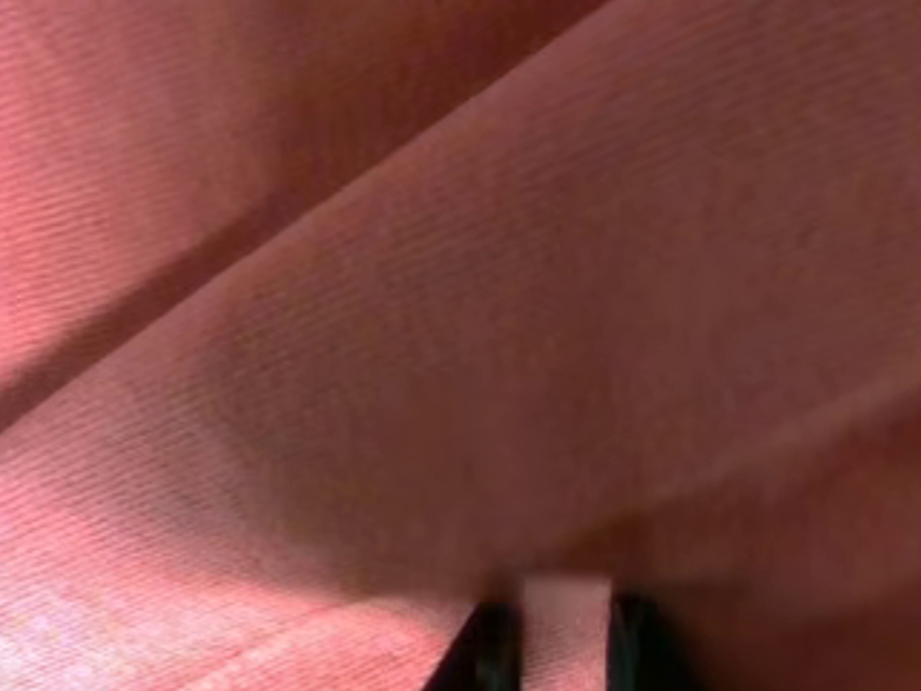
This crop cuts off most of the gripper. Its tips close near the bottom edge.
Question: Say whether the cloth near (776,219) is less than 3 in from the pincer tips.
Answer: yes

